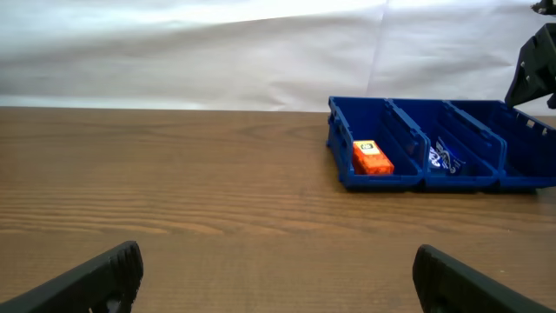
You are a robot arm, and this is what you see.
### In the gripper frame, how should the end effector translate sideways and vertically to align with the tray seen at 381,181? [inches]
Move 5.0 inches right and 4.6 inches down.

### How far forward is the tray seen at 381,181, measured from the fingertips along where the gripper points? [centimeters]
Roughly 25.0 centimeters.

